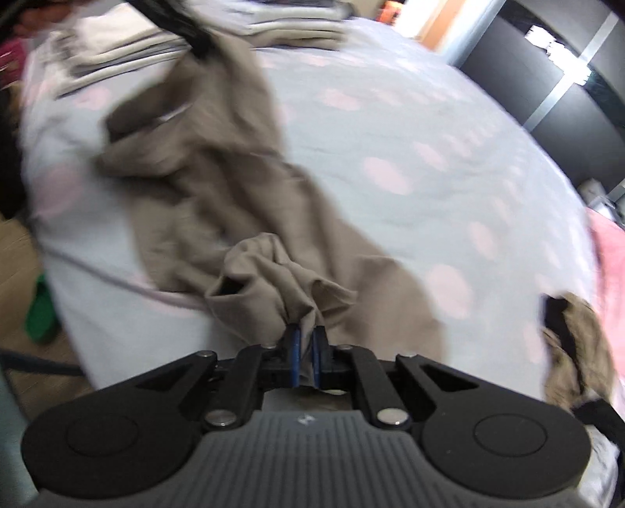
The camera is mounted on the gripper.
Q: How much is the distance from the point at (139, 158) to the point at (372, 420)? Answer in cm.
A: Straight line: 24.9cm.
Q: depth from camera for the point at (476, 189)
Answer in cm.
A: That's 46.4cm.
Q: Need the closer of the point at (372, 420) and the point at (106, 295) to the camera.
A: The nearer one is the point at (372, 420).
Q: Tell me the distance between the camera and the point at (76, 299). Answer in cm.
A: It's 18.7cm away.
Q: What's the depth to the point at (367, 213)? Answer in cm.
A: The depth is 32.7cm.
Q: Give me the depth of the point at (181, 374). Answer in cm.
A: Roughly 7.6cm from the viewpoint.
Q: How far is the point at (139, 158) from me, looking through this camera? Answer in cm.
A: The depth is 20.6cm.
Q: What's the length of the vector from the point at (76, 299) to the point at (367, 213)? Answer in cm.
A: Somewhere around 30.8cm.
